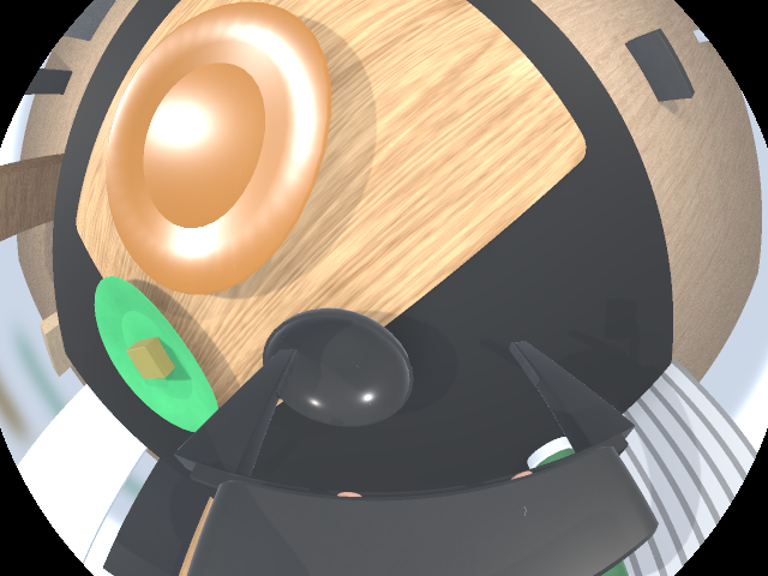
How far does the plate located at column 219, row 145 sit from the gripper fingertips? Answer in a sentence. -> It measures 20.8 centimetres.
Measure how far the bowl located at column 342, row 367 sits above or below the gripper's centerline in the wrist view. Tell me briefly. -> Around 9.0 centimetres down, I think.
If the gripper were to line up with the box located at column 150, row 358, would it shift left or right? Tell me briefly. -> Left!
Left of the end effector or right of it, where's the plate located at column 141, row 325? Tell me briefly. -> Left, I think.
I need the approach-axis distance from the fingertips to the plate located at column 141, row 325. Tell me briefly. -> 11.0 centimetres in the pointing direction.
How far do I need to slide sideways to line up with the bowl located at column 342, row 367? Reply in plain English. -> 4.8 centimetres to the left to line up with the bowl located at column 342, row 367.
Estimate the left/right move needed to align the gripper with the spot at column 355, row 343. Tell me briefly. -> 3.4 centimetres to the left or so.
